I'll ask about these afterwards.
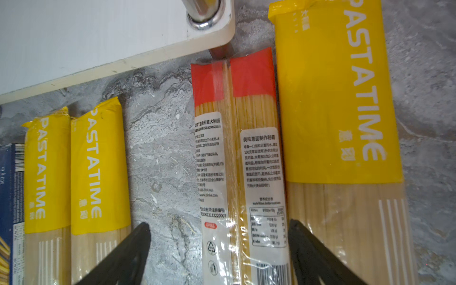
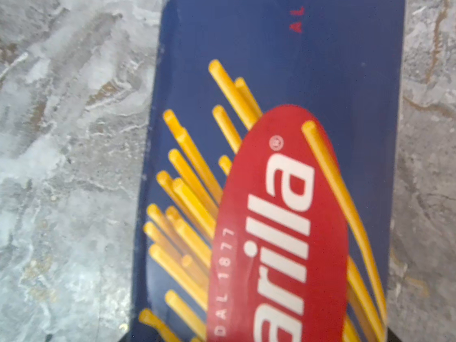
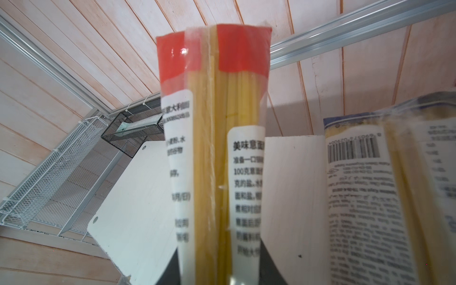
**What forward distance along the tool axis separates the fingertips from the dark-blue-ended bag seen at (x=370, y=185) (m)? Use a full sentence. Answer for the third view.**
The remaining forward travel before the fingers are even with the dark-blue-ended bag seen at (x=370, y=185) is 0.017m.

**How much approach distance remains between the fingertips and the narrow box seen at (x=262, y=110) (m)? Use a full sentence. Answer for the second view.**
Ignoring sideways offset, the narrow box seen at (x=262, y=110) is ahead of the fingertips along the gripper's pointing direction by 0.009m.

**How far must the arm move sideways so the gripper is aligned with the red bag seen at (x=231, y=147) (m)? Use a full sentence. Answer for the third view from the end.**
Taken left-right from the claw, the red bag seen at (x=231, y=147) is located 0.015m to the right.

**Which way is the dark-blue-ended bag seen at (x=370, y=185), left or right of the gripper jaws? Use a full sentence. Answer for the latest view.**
Aligning the TCP with the dark-blue-ended bag seen at (x=370, y=185) requires a shift to the right.

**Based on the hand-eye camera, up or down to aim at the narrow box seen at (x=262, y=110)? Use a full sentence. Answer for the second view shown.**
In image space, the end effector points at the narrow box seen at (x=262, y=110) after moving up.

